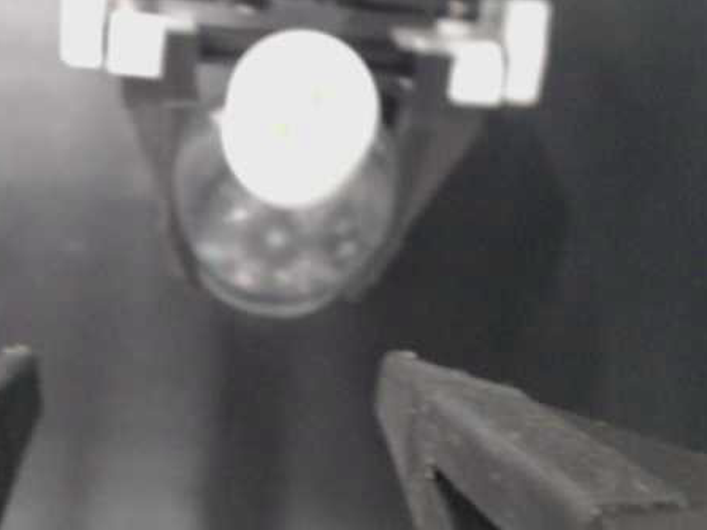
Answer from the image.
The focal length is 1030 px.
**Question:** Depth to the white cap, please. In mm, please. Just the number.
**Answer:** 229

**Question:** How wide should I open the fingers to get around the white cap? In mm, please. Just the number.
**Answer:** 35

